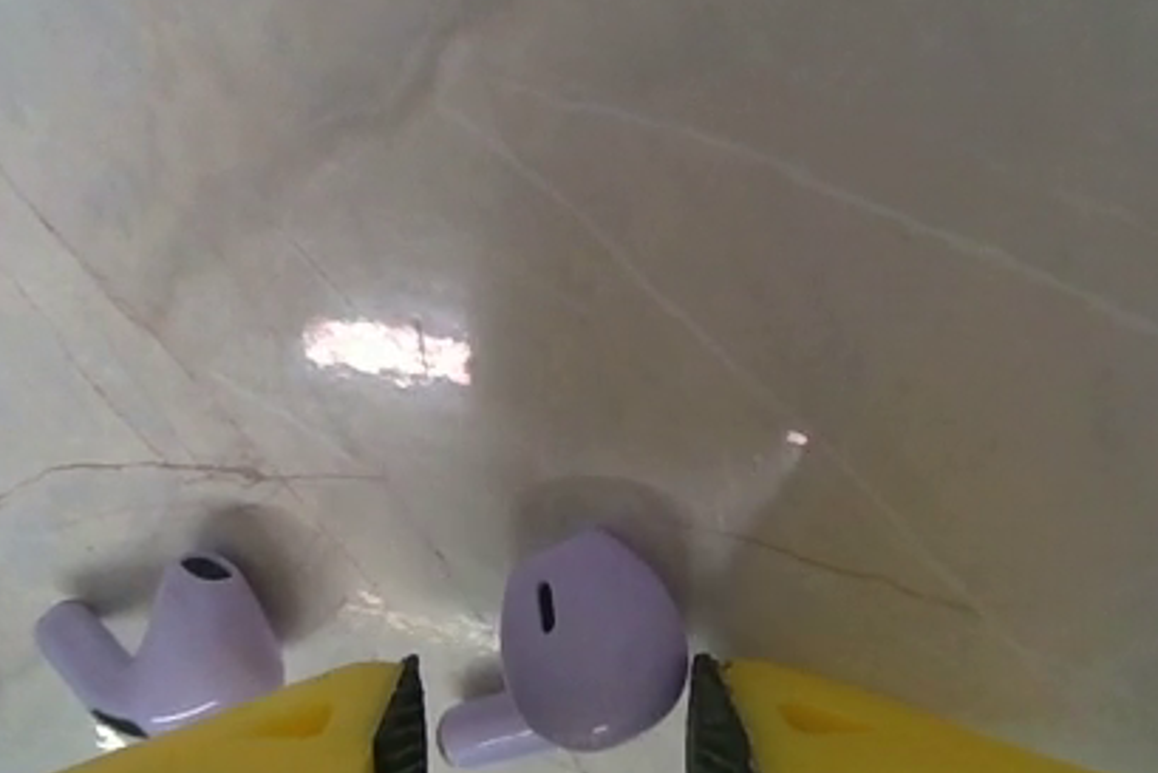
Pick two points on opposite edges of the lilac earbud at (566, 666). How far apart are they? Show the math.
Actual size ≈ 1.4 cm
Edge pixels: (501, 635), (664, 713)
Size in the image = sqrt((664 - 501)^2 + (713 - 635)^2) = 181 px
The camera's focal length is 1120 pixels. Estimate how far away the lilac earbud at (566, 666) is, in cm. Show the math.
Distance from the camera = focal length * actual size / size in the image = 1120 * 1.4 / 181 = 8.7 cm
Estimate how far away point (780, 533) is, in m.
0.086
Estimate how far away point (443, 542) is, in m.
0.098
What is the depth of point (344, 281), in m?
0.089
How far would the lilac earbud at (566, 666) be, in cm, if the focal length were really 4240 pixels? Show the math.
Distance from the camera = focal length * actual size / size in the image = 4240 * 1.4 / 181 = 32.8 cm
